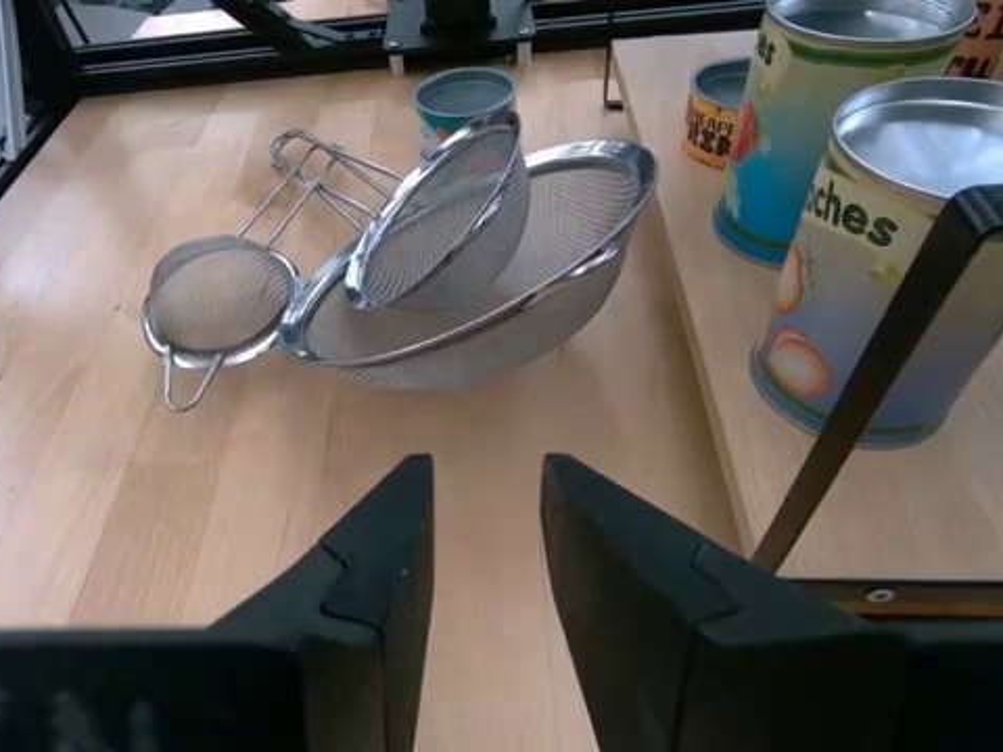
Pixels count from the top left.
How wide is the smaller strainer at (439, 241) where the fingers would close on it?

~9.3 centimeters

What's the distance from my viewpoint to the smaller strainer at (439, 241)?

~31.5 centimeters

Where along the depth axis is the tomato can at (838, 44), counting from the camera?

~22.7 centimeters

